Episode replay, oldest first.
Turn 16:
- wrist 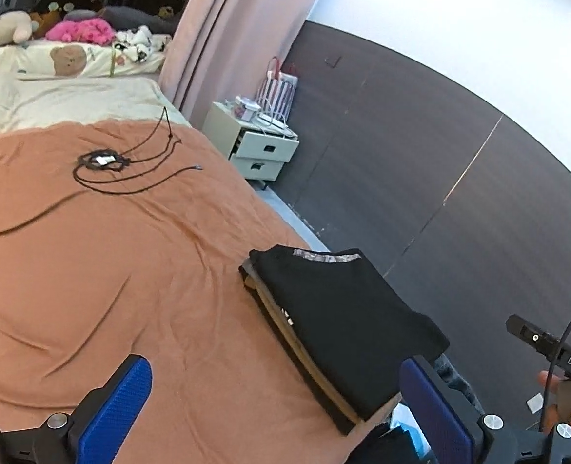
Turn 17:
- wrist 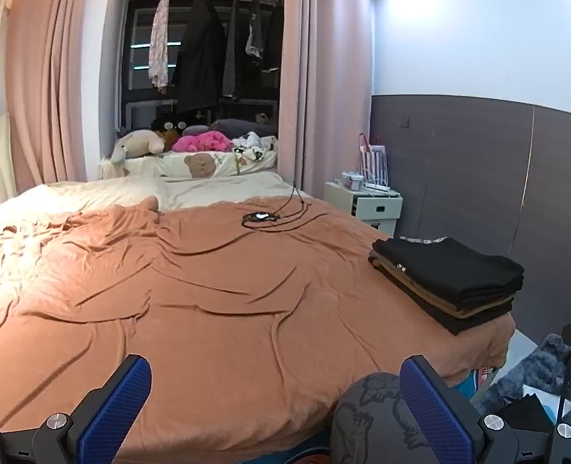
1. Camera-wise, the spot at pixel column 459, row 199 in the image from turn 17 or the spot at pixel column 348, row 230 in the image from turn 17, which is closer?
The spot at pixel column 348, row 230 in the image from turn 17
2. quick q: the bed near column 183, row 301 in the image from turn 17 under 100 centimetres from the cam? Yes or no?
Yes
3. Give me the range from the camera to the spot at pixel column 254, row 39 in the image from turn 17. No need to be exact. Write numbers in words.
One hundred ninety-five centimetres
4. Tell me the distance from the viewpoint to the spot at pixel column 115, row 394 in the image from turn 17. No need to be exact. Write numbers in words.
Seven centimetres
